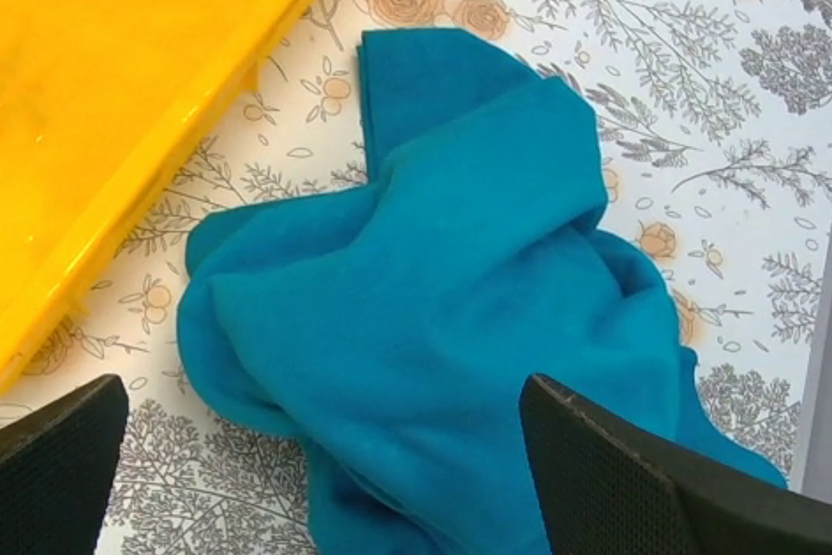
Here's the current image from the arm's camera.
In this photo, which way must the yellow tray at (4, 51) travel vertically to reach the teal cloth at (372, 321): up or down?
down
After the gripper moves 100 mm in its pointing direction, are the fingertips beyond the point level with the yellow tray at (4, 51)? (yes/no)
No.
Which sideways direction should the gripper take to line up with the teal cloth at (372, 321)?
right
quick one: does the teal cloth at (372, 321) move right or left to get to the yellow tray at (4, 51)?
left
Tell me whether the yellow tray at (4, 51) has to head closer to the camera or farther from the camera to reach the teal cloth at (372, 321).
closer
